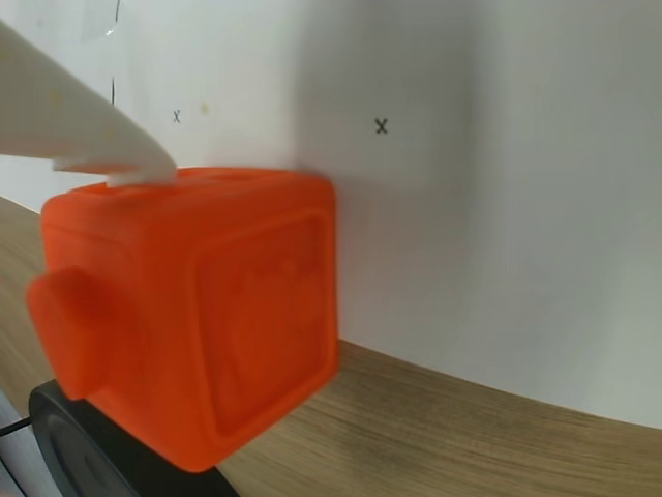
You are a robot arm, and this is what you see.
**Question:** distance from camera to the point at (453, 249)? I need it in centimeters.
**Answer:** 12.7cm

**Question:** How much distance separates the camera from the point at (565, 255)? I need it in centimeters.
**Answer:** 11.2cm

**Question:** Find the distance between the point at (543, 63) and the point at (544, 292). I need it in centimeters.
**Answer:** 6.1cm

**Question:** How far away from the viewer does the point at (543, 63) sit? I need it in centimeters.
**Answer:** 10.2cm

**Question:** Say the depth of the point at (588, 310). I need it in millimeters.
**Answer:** 112mm

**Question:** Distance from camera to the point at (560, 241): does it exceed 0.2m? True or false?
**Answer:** False

